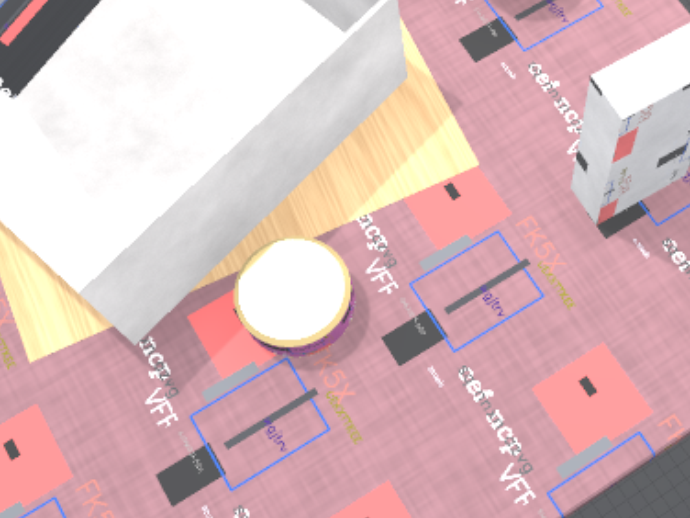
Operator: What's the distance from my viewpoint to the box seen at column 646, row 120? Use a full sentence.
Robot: The distance from the camera to the box seen at column 646, row 120 is 68.0 centimeters.
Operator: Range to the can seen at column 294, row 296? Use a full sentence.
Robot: From the lens, the can seen at column 294, row 296 is about 79.1 centimeters away.
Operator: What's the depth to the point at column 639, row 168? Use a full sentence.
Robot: The distance from the camera to the point at column 639, row 168 is 75.4 centimeters.
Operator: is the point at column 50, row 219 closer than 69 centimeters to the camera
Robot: No.
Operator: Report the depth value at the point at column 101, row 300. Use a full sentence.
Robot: Measured from the camera, the point at column 101, row 300 is 74.8 centimeters away.
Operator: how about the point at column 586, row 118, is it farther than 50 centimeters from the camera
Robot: Yes.
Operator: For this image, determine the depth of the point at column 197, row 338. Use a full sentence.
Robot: The image puts the point at column 197, row 338 at a depth of 82.6 centimeters.
